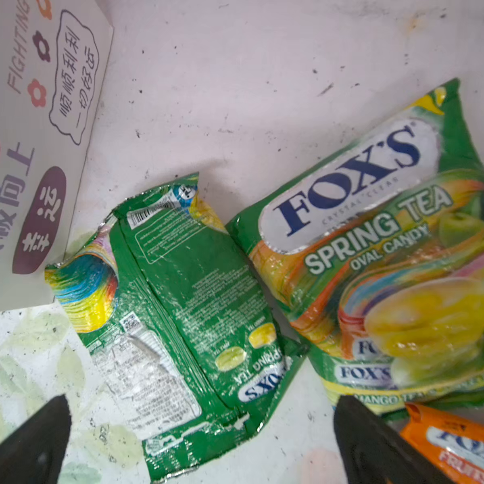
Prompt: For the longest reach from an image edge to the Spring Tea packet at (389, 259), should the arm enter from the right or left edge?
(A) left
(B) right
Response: (A) left

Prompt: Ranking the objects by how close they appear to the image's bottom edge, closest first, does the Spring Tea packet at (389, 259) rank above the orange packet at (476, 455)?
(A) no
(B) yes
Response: (A) no

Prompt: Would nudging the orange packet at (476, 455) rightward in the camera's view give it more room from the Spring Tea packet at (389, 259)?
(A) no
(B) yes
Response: (B) yes

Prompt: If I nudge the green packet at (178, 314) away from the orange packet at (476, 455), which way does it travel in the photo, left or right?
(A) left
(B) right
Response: (A) left

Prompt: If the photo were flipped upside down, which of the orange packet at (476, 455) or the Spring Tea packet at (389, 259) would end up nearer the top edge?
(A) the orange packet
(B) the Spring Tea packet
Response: (A) the orange packet

